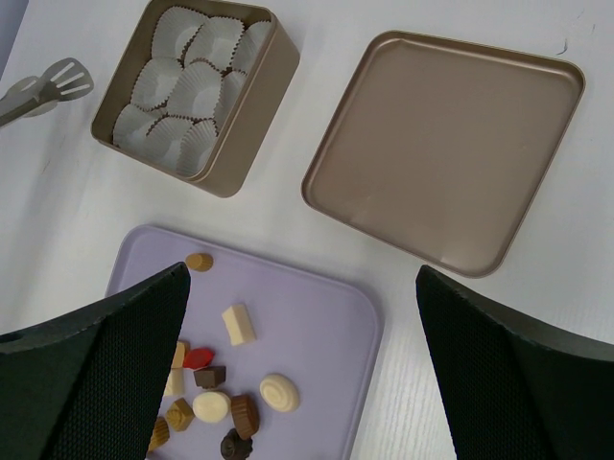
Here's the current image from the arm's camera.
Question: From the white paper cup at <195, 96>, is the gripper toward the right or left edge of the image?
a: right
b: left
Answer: a: right

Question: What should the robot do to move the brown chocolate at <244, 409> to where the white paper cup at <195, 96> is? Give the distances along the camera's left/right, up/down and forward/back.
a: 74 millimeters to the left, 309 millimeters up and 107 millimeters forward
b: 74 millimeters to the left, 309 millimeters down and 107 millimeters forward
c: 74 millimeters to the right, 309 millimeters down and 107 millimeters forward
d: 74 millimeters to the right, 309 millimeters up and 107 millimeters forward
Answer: a: 74 millimeters to the left, 309 millimeters up and 107 millimeters forward

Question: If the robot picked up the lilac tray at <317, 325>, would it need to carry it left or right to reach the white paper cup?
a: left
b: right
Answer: a: left

